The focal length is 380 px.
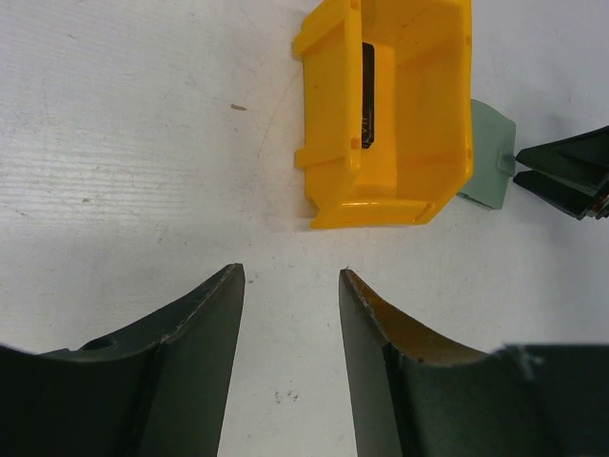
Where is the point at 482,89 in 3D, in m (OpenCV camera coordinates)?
(0.204, -0.162, 0.419)

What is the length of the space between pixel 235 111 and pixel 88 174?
0.110 meters

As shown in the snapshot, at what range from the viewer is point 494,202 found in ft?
1.343

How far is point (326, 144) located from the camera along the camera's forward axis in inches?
10.34

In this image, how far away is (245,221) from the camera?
0.285 meters

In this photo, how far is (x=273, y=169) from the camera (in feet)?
0.970

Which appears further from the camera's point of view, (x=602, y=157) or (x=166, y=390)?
(x=602, y=157)

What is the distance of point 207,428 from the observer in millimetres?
101

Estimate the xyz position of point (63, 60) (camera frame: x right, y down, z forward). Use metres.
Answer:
(-0.145, -0.105, 0.225)

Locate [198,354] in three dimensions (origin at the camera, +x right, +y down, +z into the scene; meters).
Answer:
(-0.025, 0.030, 0.091)

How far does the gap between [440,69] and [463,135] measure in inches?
2.42

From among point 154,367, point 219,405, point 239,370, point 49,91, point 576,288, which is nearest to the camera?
point 154,367

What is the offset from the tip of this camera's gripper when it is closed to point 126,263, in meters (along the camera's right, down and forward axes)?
(-0.111, 0.003, 0.096)

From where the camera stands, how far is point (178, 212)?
0.856 ft

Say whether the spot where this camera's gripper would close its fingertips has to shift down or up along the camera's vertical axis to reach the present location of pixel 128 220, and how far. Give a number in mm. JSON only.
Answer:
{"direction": "up", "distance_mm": 25}

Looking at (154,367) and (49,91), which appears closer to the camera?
(154,367)

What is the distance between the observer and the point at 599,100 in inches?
21.77

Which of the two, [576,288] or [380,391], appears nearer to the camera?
[380,391]

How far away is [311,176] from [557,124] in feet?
1.328

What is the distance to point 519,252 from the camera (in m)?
0.463

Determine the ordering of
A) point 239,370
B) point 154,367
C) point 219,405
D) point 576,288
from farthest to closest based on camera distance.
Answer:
point 576,288, point 239,370, point 219,405, point 154,367

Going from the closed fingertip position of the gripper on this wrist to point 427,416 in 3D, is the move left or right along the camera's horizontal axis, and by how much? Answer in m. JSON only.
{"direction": "right", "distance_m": 0.023}

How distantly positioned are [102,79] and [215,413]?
0.726ft

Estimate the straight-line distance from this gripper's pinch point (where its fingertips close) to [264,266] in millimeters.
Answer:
147

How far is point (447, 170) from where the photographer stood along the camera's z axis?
304 mm

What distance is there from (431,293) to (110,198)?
30.9 centimetres

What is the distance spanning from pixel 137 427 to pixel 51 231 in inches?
8.09
